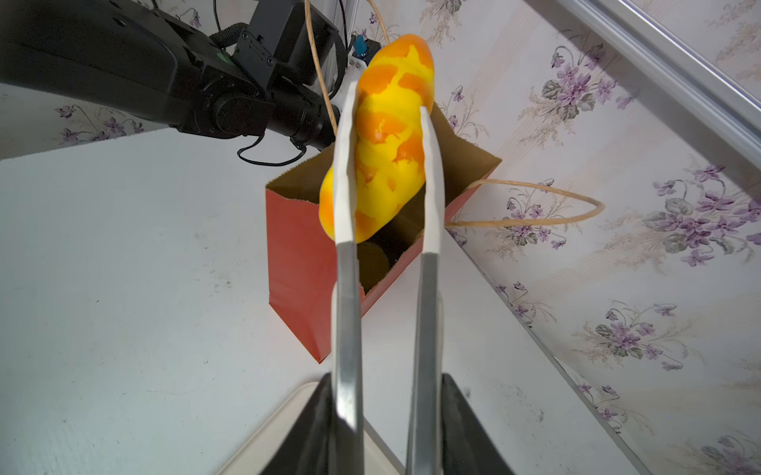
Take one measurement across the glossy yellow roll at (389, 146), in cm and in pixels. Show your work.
True size ≈ 10.2 cm
Opposite edges: (381, 226), (401, 37)
Size in pixels = sqrt((401 - 381)^2 + (226 - 37)^2) = 190 px
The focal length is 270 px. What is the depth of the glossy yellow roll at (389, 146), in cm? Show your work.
Distance from the camera = focal length * true size / size in pixels = 270 * 10.2 / 190 = 14.5 cm
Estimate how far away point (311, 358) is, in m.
0.375
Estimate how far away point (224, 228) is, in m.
0.418
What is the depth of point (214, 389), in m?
0.324
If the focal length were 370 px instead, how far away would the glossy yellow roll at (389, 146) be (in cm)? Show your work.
Distance from the camera = focal length * true size / size in pixels = 370 * 10.2 / 190 = 19.9 cm
